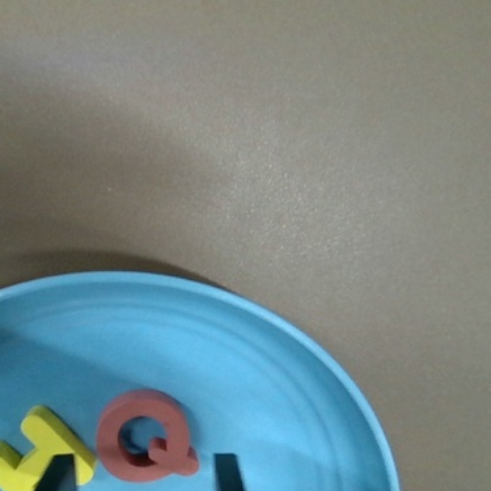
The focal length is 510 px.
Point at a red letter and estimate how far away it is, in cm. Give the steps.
Location: (170, 454)
Endpoints: (96, 443), (188, 428)
Apparent span = √((188 − 96)² + (443 − 428)²) = 93 px
Actual span ≈ 3.2 cm
Distance = focal length × actual span / apparent span = 510 × 3.2 / 93 = 17.5 cm
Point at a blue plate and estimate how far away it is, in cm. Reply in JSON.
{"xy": [66, 343], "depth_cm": 16.8}
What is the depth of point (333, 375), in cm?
16.0
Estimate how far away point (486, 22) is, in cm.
16.3
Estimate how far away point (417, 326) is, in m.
0.184
